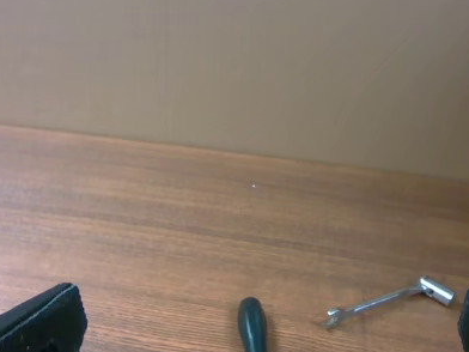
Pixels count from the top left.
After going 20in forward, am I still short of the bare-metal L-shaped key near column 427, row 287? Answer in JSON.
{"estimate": false}

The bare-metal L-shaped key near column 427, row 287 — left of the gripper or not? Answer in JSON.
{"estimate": false}

